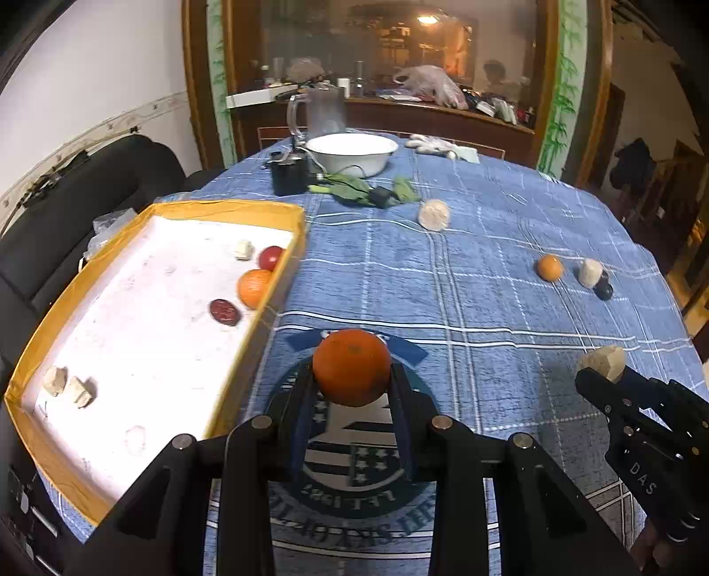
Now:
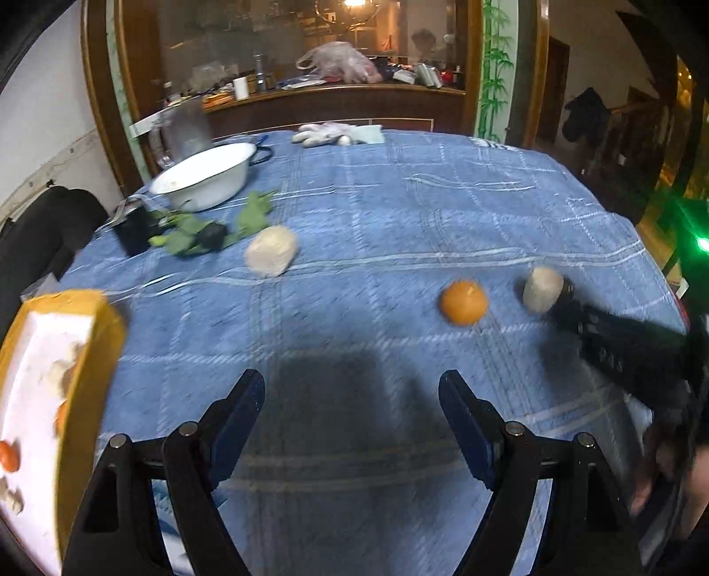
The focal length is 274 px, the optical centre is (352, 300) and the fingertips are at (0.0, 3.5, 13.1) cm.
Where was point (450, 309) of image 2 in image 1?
[543, 269]
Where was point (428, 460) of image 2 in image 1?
[543, 340]
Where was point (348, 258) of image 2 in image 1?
[479, 232]
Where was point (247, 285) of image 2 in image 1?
[419, 231]
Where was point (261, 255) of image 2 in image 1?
[430, 215]
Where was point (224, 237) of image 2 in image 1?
[388, 199]
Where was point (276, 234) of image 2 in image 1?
[441, 204]
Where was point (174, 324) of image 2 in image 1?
[361, 244]
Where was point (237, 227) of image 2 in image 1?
[398, 195]
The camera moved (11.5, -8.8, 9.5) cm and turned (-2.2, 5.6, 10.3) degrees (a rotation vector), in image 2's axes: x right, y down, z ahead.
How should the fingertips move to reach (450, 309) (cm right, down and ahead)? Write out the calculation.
In image 1: (543, 269)
Lens distortion: too large to triangulate
Depth by eye: about 17.5 cm
Right of the camera: about 6.6 cm
Down from the camera: about 0.6 cm
From the fingertips = (right, down, depth) - fingertips = (6.6, 0.6, 17.5) - (0.0, 3.5, 13.1) = (6.6, -2.9, 4.4) cm
If I closed now, would that point be between the fingertips? no
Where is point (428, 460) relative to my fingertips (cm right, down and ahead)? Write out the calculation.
In image 1: (543, 340)
Lens distortion: too large to triangulate
Depth by eye: about 12.6 cm
Right of the camera: about 4.2 cm
Down from the camera: about 8.7 cm
From the fingertips = (right, down, depth) - fingertips = (4.2, 8.7, 12.6) - (0.0, 3.5, 13.1) = (4.2, 5.2, -0.5) cm
If I closed now, would that point be between the fingertips? no
